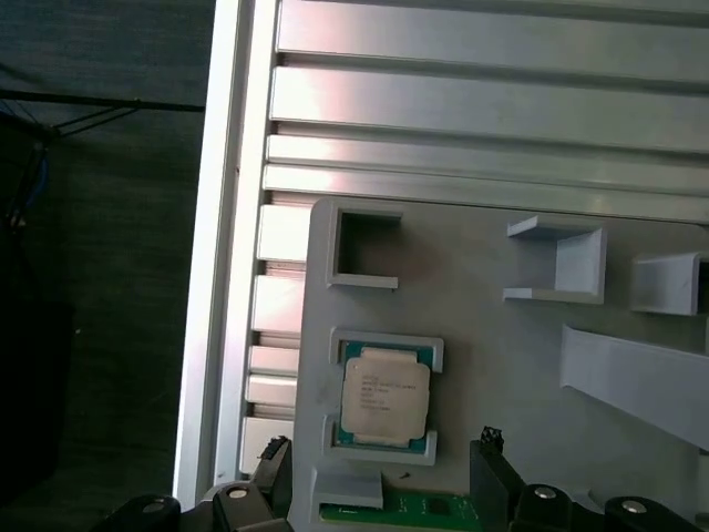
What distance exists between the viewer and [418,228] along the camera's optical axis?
0.785 ft

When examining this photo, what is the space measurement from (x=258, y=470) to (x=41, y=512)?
1.336 meters

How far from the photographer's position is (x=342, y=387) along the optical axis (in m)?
0.222

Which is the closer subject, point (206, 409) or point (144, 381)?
point (206, 409)

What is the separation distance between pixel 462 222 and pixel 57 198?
1202 millimetres

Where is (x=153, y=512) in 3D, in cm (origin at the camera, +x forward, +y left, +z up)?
(9.4, 4.3, -5.2)

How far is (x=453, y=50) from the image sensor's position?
0.809ft

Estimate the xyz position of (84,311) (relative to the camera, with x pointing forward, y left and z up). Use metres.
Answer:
(1.094, 0.674, -0.100)

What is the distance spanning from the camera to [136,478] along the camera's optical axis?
3.517 feet

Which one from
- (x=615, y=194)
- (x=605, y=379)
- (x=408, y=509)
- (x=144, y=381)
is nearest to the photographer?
(x=605, y=379)

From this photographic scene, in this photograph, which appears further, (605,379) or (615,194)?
(615,194)

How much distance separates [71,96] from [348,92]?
35.96 inches

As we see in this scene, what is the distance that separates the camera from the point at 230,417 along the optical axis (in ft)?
0.805

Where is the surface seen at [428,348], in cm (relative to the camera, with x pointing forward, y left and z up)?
(22.5, -3.8, -3.9)

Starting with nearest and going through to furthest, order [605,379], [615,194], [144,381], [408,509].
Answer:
1. [605,379]
2. [408,509]
3. [615,194]
4. [144,381]

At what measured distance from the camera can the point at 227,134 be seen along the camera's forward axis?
0.816 ft

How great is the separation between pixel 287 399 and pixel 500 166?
176 millimetres

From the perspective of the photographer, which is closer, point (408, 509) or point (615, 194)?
point (408, 509)

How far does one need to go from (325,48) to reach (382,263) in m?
0.127

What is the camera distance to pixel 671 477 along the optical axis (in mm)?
234

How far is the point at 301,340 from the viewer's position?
238 mm

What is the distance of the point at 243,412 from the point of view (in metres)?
0.246

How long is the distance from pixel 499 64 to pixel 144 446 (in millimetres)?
1157
